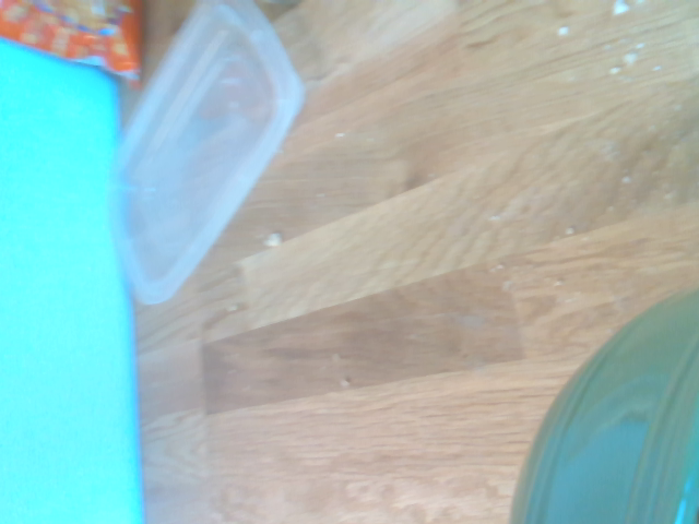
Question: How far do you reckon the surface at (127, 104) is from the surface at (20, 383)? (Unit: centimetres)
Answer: About 25cm.

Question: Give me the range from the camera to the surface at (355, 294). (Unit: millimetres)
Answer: About 380mm.

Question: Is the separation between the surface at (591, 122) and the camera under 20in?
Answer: Yes.

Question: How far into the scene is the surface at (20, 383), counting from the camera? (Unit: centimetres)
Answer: About 47cm.

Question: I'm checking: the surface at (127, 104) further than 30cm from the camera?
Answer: Yes.

